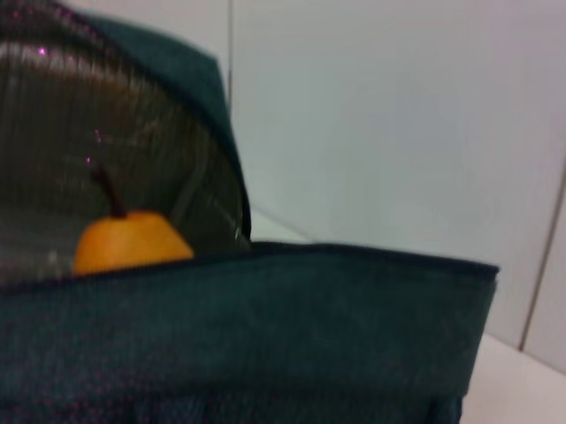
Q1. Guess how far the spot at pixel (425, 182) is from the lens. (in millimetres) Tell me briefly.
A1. Estimated at 361 millimeters.

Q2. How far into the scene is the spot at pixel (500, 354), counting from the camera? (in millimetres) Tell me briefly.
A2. The camera is 347 millimeters from the spot at pixel (500, 354).

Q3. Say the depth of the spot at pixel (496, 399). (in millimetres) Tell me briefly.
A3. I'd say 313 millimeters.

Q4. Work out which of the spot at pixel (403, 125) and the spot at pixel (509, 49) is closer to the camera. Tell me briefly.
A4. The nearer one is the spot at pixel (509, 49).

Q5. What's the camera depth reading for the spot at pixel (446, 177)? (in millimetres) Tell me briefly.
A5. Estimated at 348 millimeters.

